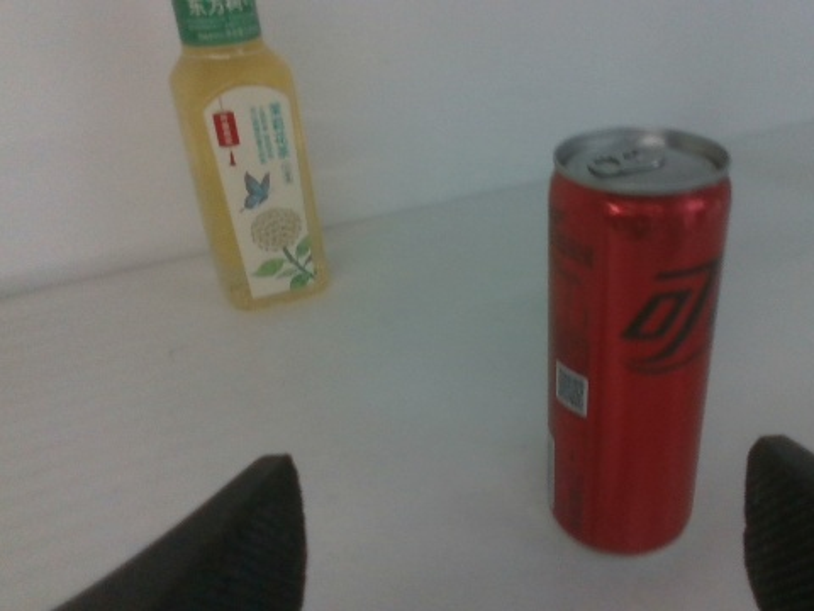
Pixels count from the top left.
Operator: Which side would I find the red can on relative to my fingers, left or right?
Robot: right
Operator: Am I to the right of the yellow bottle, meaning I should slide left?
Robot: Yes.
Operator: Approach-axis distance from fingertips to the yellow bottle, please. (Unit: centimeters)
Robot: 31.0
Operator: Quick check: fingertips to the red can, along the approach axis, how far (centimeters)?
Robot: 11.5
